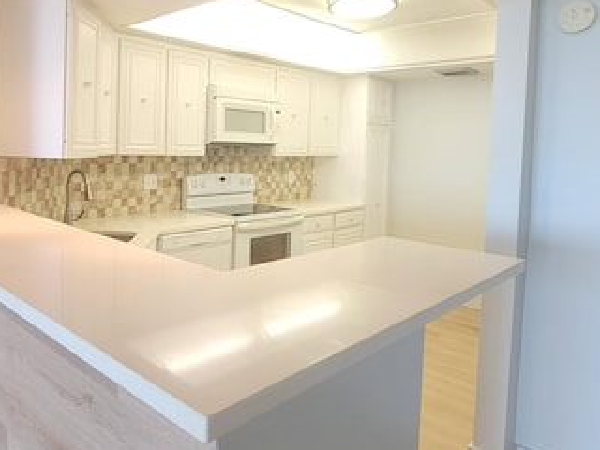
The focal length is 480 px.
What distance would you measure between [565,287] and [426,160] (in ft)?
9.86

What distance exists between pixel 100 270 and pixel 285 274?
1.64ft

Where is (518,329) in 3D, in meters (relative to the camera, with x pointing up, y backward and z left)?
(-0.44, -2.38, -0.93)

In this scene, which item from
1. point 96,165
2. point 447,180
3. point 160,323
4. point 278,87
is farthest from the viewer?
point 447,180

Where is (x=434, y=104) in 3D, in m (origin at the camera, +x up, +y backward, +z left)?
(1.26, -5.04, -1.31)

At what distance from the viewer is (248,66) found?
3.92 m

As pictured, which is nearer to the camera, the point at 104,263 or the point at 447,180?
the point at 104,263

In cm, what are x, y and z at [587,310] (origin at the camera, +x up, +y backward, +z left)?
(-33, -227, -116)

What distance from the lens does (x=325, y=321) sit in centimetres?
98

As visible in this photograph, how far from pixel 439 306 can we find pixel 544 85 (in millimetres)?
1537

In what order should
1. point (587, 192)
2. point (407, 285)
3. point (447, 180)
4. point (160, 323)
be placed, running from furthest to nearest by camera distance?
point (447, 180) → point (587, 192) → point (407, 285) → point (160, 323)

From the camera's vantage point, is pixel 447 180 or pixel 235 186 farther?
pixel 447 180

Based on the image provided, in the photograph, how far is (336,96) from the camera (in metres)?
4.95

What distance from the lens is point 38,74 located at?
7.01 feet

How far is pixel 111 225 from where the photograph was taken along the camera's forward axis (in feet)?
10.1

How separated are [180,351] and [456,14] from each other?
371 cm

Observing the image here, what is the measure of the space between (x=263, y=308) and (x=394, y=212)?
14.9 feet

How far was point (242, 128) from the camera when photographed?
12.8 ft

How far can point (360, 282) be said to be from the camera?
4.22ft

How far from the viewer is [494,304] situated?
2382 millimetres

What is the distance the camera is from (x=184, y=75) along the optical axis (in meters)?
3.44

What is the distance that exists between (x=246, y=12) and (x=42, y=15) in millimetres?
1830

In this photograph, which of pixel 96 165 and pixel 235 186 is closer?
pixel 96 165
